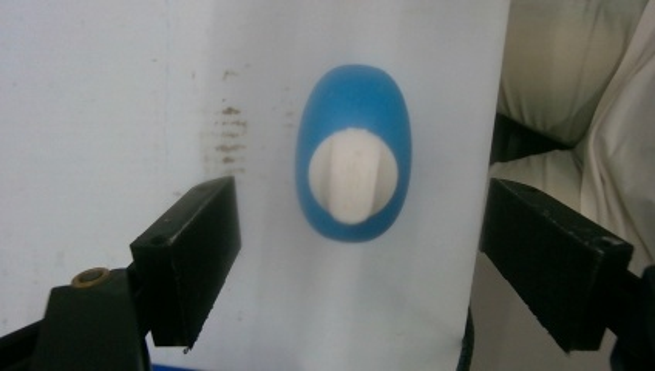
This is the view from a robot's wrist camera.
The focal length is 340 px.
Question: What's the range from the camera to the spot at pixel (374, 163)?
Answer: 11.6 centimetres

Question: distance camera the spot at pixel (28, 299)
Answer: 34.4 centimetres

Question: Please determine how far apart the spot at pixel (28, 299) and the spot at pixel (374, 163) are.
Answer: 41.6 centimetres

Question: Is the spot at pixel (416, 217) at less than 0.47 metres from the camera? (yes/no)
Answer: yes

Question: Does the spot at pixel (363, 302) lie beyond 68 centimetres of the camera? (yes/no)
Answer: no

